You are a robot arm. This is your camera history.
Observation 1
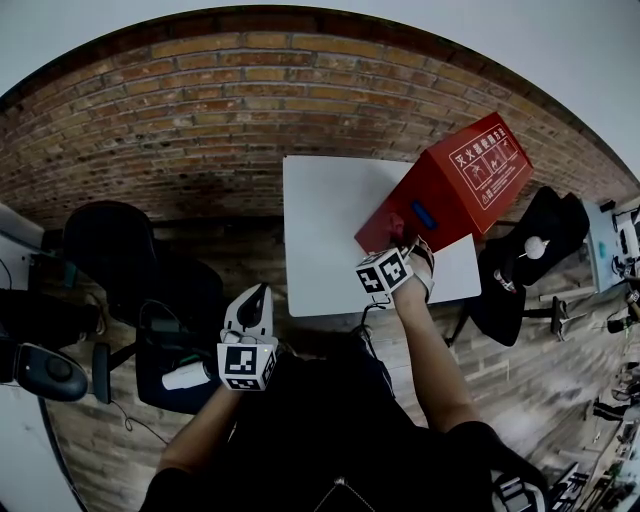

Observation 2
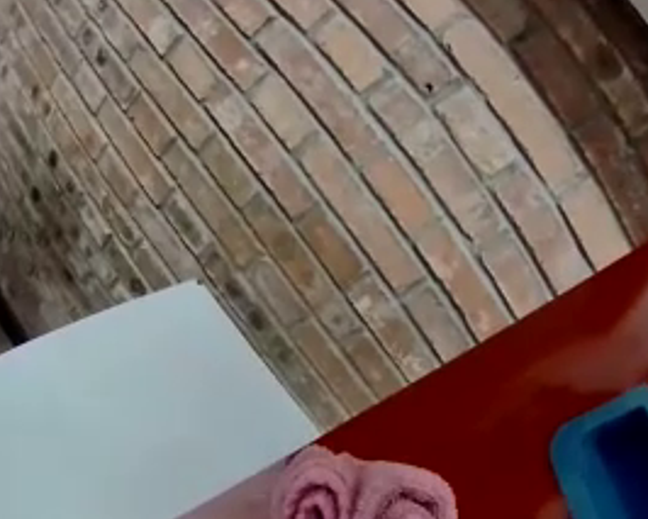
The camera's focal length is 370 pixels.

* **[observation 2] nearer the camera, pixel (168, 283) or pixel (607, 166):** pixel (607, 166)
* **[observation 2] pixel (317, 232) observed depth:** 522 mm
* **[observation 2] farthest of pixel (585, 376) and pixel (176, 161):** pixel (176, 161)
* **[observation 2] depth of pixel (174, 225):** 615 mm
